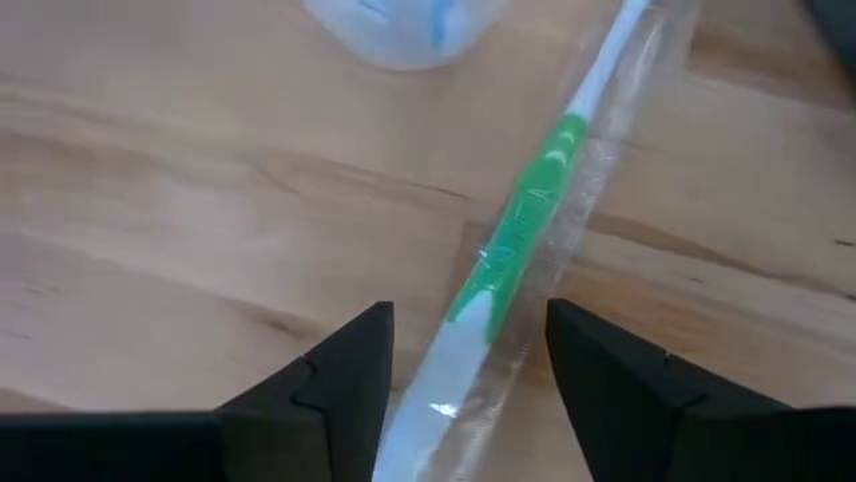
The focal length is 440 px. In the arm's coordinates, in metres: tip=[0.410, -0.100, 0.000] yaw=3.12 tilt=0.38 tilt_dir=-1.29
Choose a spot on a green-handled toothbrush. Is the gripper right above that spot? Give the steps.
Green-handled toothbrush: pixel (527, 234)
Spot straight below the gripper: (479, 313)
Error right in the image ≈ 0.013 m
Error up in the image ≈ 0.020 m
Image right, in the arm's axes = (cos(yaw), sin(yaw)) = (cos(3.12), sin(3.12)) = (-1.000, 0.022)
Image up, in the arm's axes = (-sin(yaw), cos(yaw)) = (-0.022, -1.000)
Move = error right × image right + error up × image up = 0.013 × (-1.000, 0.022) + 0.020 × (-0.022, -1.000) = (-0.013, -0.020) m
Goal = tip + move = (0.410, -0.100) + (-0.013, -0.020) = (0.397, -0.120) m
Distance to move = √((-0.013)² + (-0.020)²) = 0.024 m
Lined up (within 0.02 m)? 0.024 ≥ 0.02, so no
